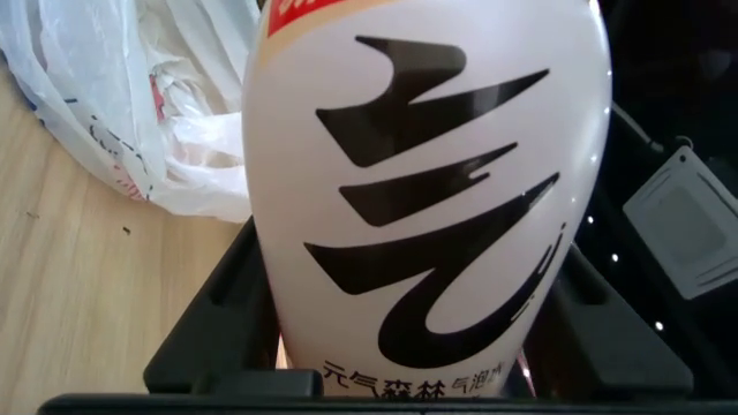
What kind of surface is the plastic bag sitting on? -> It's on a light wood-look surface.
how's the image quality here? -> Slightly soft, dark on the right
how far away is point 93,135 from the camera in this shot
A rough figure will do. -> Somewhere near 0.18m.
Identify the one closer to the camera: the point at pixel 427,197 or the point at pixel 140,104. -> The point at pixel 427,197, it seems.
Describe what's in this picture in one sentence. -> A white drink container with big black brush-style lettering fills the middle of the view between black gripper parts, with a crumpled white plastic bag on a wood-look surface at left and a dark area with a pale rectangular item at right.
